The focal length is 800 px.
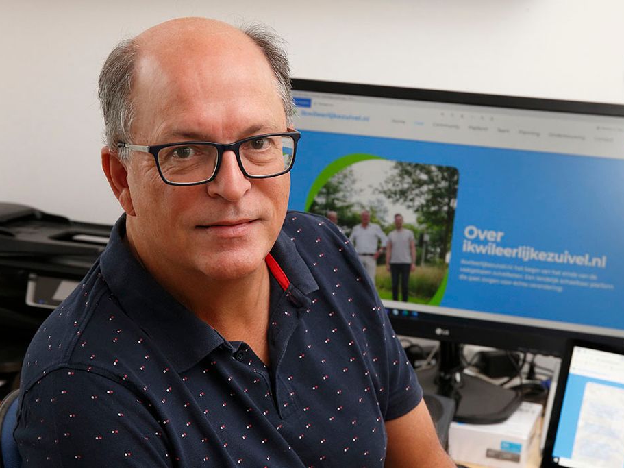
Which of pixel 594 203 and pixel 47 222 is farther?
pixel 47 222

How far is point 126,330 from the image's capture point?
34.6 inches

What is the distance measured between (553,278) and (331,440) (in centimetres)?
59

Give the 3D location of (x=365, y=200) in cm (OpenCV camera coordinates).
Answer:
(10, -6, 149)

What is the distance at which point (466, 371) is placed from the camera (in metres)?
1.65

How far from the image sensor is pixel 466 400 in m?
1.48

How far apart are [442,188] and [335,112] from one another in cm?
24

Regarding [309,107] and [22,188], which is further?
[22,188]

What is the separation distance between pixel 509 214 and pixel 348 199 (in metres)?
0.29

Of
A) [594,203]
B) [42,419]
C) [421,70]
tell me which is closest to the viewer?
[42,419]

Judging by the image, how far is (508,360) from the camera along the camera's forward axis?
64.2 inches

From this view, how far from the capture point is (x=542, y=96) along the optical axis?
1.67 meters

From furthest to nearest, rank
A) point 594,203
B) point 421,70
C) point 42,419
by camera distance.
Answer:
1. point 421,70
2. point 594,203
3. point 42,419

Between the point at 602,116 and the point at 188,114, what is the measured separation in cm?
84

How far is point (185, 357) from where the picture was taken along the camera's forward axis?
0.90m

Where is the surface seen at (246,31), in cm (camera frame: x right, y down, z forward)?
(-8, -24, 95)

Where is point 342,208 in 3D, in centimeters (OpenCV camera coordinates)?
(6, -5, 150)

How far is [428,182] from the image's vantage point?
146 centimetres

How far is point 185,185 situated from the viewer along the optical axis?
852 mm

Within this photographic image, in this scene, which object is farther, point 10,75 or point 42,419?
point 10,75

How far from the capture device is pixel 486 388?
1531 mm

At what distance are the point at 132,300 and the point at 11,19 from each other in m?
1.23

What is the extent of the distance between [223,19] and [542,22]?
0.68 m
